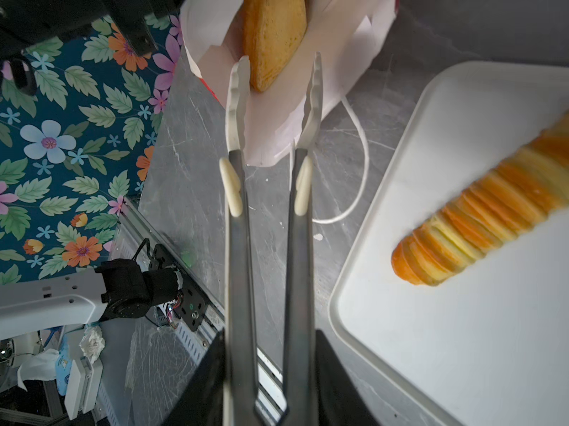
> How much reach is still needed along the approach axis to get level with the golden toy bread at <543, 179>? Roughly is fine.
0.11 meters
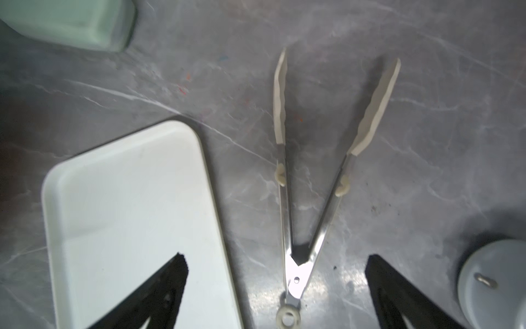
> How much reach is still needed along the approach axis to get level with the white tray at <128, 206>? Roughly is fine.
0.12 meters
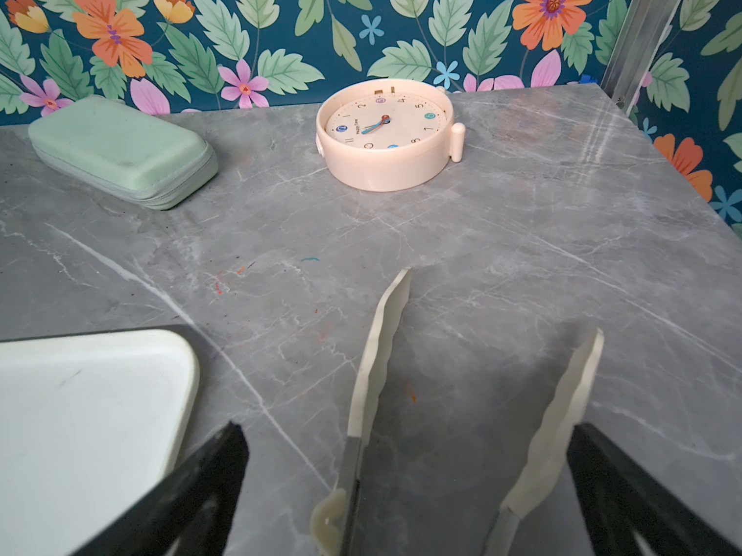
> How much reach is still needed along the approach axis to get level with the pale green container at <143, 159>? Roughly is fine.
0.20 meters
